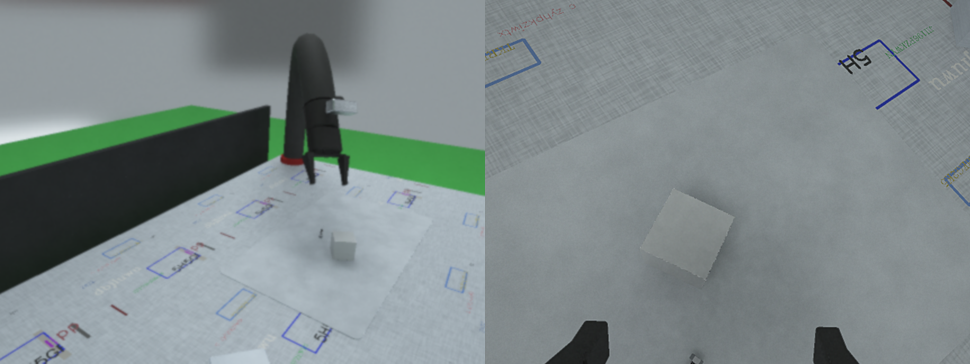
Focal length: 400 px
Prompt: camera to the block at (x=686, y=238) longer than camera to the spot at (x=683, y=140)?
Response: No

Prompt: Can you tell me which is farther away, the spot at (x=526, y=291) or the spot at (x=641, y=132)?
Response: My answer is the spot at (x=641, y=132).

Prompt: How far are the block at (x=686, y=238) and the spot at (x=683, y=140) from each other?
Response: Best guess: 10.0 centimeters.

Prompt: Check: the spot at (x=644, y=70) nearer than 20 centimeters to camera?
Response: No

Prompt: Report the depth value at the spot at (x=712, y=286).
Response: I'd say 27.5 centimeters.

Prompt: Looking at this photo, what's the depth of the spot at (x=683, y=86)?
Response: Depth: 33.6 centimeters.

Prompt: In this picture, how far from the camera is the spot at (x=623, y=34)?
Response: Maybe 35.0 centimeters.

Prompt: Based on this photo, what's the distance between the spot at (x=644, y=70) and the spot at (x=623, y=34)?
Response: Roughly 4.2 centimeters in a straight line.

